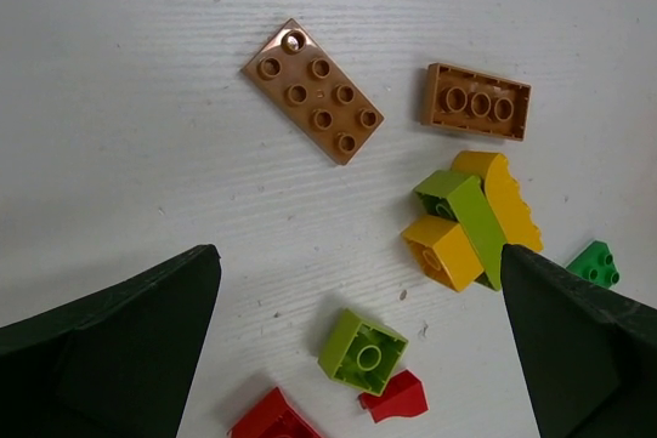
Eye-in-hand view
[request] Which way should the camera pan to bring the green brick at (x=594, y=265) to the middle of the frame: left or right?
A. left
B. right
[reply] B
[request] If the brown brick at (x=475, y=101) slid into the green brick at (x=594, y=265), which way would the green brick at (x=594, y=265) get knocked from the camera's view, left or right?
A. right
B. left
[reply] A
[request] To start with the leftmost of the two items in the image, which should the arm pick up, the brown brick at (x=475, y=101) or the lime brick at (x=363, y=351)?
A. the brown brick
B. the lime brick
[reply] B
